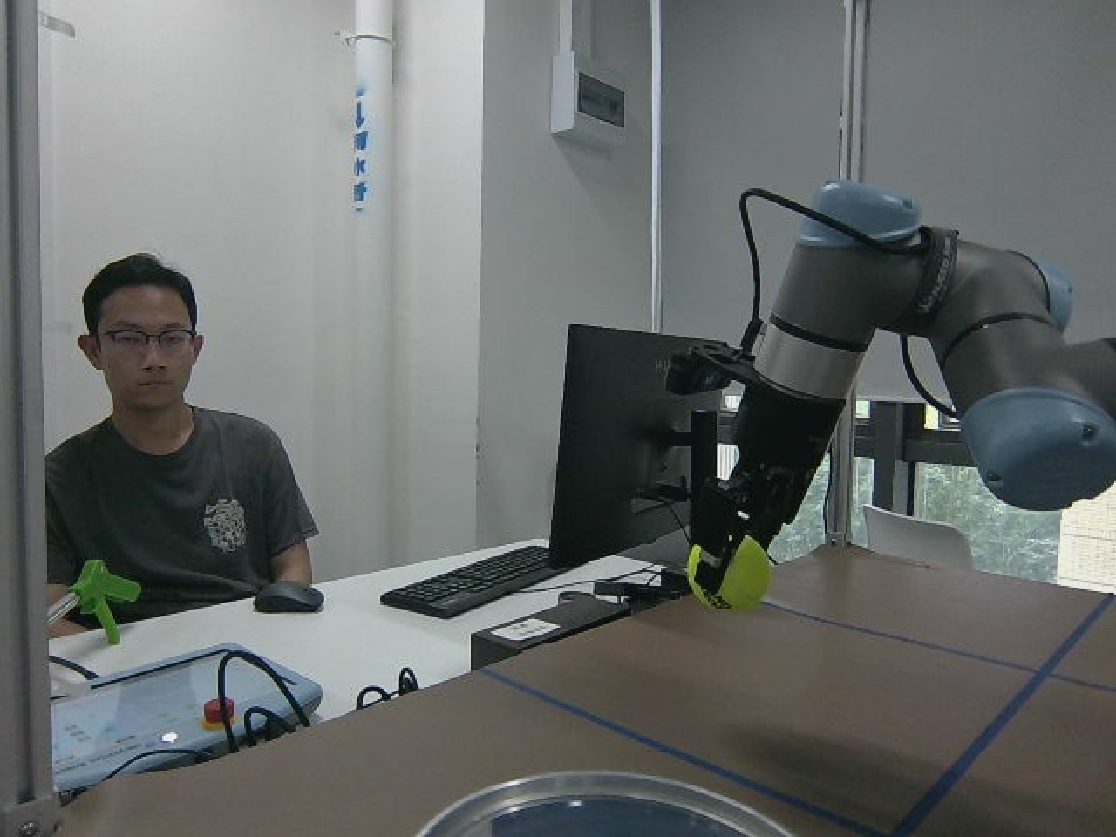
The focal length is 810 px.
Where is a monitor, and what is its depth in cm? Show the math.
Position in the image: (637, 443)
Edge pixels: (627, 554), (647, 333)
Span in the image = sqrt((647 - 627)**2 + (554 - 333)**2) = 222 px
Real span ~ 32.1 cm
Distance = focal length * real span / span in the image = 810 * 32.1 / 222 = 117.1 cm
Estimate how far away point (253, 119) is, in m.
2.405
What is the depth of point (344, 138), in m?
2.611
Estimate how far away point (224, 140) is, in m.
2.349
